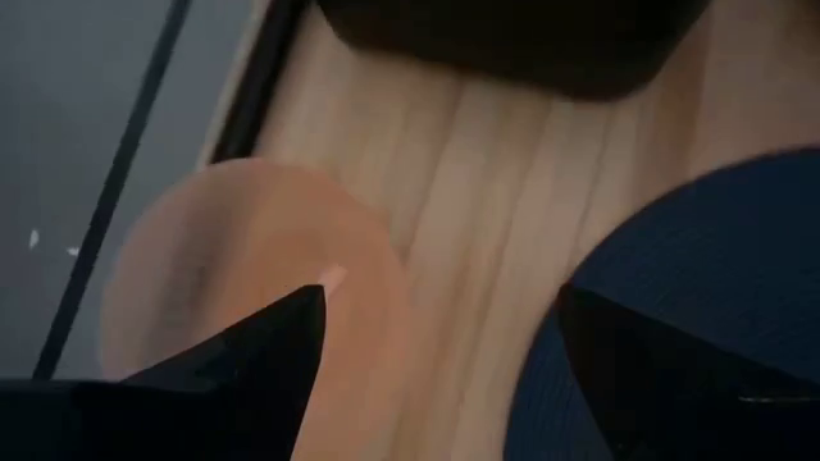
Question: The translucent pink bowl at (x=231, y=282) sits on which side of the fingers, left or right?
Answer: It's left for the translucent pink bowl at (x=231, y=282).

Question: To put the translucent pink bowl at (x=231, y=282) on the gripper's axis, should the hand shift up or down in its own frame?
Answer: The gripper should go down.

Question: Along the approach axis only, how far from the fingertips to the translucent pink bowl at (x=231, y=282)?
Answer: 150 millimeters.

